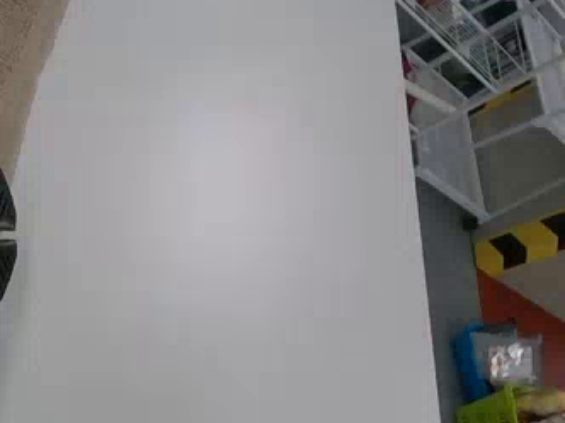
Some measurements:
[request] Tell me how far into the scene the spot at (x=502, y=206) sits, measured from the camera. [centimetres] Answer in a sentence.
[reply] The spot at (x=502, y=206) sits 235.3 centimetres from the camera.
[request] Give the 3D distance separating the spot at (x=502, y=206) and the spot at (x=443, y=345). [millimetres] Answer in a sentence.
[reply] The real-world distance between the spot at (x=502, y=206) and the spot at (x=443, y=345) is approximately 617 millimetres.
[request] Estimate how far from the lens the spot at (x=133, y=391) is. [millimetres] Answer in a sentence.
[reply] The spot at (x=133, y=391) has a depth from the camera of 247 millimetres.
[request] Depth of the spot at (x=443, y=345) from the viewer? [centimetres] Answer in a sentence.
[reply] The spot at (x=443, y=345) lies at roughly 199.3 centimetres from the camera.
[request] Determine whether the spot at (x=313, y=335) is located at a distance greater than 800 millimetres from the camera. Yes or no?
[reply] No
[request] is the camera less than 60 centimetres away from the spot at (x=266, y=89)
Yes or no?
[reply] Yes
